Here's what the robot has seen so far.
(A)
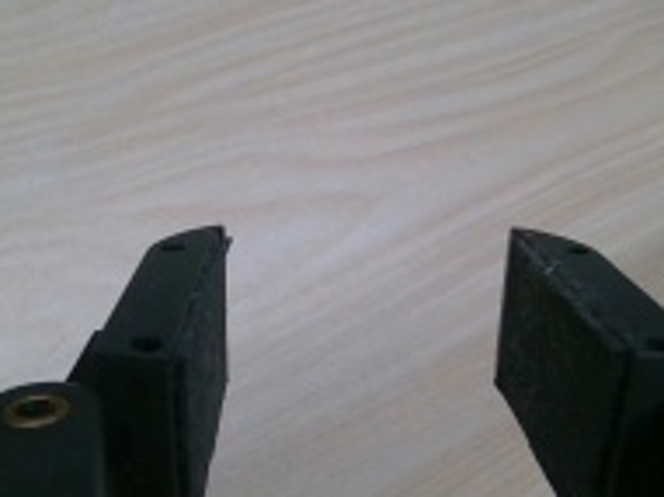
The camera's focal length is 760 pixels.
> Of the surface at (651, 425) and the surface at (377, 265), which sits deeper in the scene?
the surface at (377, 265)
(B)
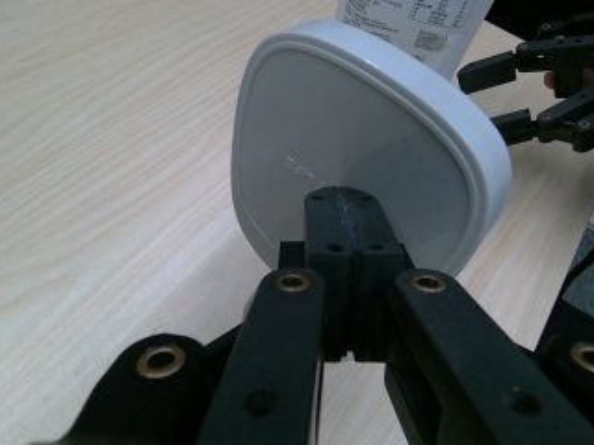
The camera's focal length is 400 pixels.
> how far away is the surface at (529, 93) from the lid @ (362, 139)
approximately 38.5 centimetres
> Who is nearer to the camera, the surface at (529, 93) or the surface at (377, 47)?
the surface at (377, 47)
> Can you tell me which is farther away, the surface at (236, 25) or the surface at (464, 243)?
the surface at (236, 25)
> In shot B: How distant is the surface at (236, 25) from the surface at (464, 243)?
approximately 37.2 centimetres
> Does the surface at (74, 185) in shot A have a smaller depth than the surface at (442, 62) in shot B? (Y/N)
Y
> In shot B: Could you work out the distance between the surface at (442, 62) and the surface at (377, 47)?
approximately 23.8 centimetres
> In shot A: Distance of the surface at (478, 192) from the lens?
approximately 23.6 centimetres
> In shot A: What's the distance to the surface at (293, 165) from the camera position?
approximately 22.6 centimetres
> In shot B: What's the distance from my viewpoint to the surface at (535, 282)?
approximately 27.5 centimetres
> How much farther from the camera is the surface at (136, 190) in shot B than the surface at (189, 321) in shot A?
18.8 centimetres
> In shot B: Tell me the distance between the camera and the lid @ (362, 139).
approximately 10.2 centimetres
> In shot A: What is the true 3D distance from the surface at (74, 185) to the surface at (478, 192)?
approximately 11.9 centimetres
